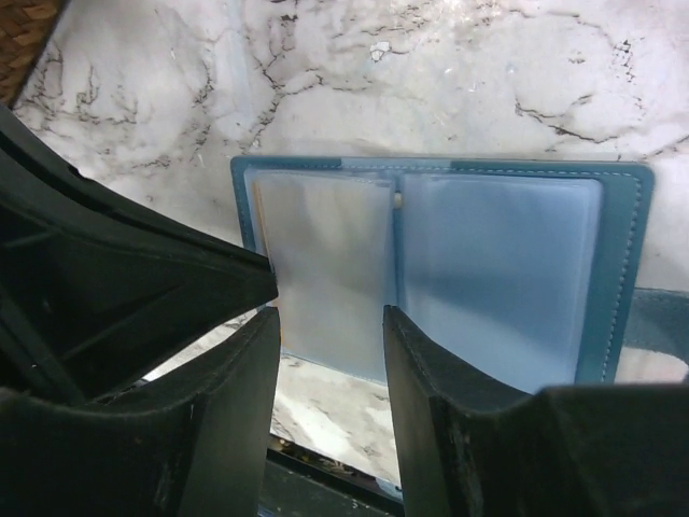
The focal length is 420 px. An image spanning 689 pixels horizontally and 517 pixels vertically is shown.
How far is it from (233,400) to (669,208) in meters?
0.130

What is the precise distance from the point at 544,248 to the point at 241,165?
130 mm

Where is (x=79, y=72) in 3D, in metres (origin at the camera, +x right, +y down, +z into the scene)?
(-0.140, -0.098, 0.218)

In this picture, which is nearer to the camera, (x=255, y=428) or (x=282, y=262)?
(x=255, y=428)

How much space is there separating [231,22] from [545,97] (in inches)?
4.73

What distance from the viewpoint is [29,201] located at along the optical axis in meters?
0.109

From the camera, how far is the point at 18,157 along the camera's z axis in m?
0.121

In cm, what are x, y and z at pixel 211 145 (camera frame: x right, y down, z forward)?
(-6.3, -5.3, 19.5)

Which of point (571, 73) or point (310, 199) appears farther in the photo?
point (310, 199)

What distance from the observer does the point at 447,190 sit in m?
0.144

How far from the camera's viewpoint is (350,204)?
163 mm

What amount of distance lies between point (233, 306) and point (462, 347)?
0.092 metres

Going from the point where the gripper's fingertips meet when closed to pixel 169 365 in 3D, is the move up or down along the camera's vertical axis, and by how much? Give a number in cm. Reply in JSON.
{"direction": "down", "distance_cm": 5.1}

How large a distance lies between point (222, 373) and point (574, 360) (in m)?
0.121

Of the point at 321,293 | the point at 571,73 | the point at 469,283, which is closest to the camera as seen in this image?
the point at 571,73

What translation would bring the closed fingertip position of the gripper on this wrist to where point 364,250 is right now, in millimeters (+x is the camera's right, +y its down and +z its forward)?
(13, -24, 19)

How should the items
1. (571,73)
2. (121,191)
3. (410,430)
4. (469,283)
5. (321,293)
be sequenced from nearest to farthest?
(410,430) → (571,73) → (469,283) → (321,293) → (121,191)

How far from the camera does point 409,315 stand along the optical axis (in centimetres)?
17.0

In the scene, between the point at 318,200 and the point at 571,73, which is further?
the point at 318,200

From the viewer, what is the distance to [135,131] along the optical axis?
21.6 centimetres

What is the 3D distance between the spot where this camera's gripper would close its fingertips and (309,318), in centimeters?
5.1

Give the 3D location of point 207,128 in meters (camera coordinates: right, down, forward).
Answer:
(-0.064, -0.060, 0.192)

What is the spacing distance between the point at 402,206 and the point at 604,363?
8.9 cm

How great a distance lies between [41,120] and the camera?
25.0cm

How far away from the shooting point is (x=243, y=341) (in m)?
0.107

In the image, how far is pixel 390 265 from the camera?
0.544 feet

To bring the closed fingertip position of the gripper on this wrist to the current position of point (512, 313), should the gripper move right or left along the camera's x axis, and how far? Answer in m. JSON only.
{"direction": "right", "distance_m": 0.064}
